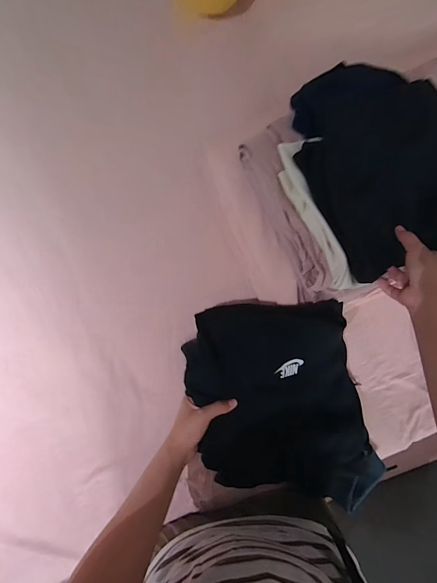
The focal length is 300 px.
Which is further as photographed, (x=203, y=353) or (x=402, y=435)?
(x=402, y=435)

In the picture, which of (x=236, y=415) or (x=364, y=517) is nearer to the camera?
(x=236, y=415)

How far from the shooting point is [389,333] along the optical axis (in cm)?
57.2

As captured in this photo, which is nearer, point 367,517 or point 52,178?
point 52,178

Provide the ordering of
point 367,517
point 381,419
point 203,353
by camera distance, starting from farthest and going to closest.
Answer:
1. point 367,517
2. point 381,419
3. point 203,353

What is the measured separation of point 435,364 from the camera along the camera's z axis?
1.104ft

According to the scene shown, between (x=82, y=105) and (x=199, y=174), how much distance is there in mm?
229

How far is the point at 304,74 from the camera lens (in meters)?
0.56

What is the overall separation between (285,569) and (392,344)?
1.334 feet

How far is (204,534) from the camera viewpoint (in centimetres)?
46.1

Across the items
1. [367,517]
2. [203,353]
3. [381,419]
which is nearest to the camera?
[203,353]

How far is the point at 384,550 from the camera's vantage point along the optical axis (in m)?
0.76

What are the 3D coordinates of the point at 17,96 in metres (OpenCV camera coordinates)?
(-0.334, -0.326, 0.544)

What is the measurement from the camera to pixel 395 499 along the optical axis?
2.617ft

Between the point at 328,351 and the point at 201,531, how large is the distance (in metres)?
0.35

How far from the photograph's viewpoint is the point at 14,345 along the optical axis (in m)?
0.58

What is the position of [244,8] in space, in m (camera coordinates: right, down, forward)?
(0.047, -0.485, 0.535)

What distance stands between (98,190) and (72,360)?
1.032 feet

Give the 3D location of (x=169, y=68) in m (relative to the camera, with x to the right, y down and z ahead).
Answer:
(-0.082, -0.381, 0.540)

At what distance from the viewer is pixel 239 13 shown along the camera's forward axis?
0.54 m

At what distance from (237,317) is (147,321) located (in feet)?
0.56

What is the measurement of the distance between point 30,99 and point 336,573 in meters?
0.84

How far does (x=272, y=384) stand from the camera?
506mm
